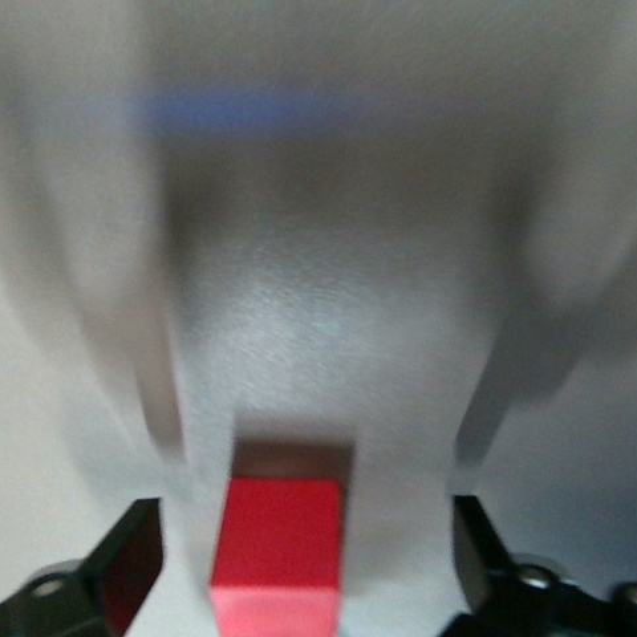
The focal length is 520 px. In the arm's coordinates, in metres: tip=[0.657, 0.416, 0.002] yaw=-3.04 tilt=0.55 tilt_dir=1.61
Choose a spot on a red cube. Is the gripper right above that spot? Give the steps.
Red cube: at (276, 552)
Spot straight below the gripper: (307, 507)
Gap right in the image: about -0.007 m
Gap up in the image: about 0.008 m (as if seen from straight overhead; perspective puts the point's pixel below the landing spot)
Image right, in the arm's axes = (cos(yaw), sin(yaw)) = (cos(-3.04), sin(-3.04)) = (-0.995, -0.101)
Image up, in the arm's axes = (-sin(yaw), cos(yaw)) = (0.101, -0.995)
Move = gap right * image right + gap up * image up = -0.007 * (-0.995, -0.101) + 0.008 * (0.101, -0.995) = (0.008, -0.007) m
New position = tip + move = (0.657, 0.416) + (0.008, -0.007) = (0.665, 0.409) m
Length of the move = sqrt(0.008^2 + (-0.007)^2) = 0.011 m
Lined up (within 0.02 m)? 0.011 < 0.02, so yes
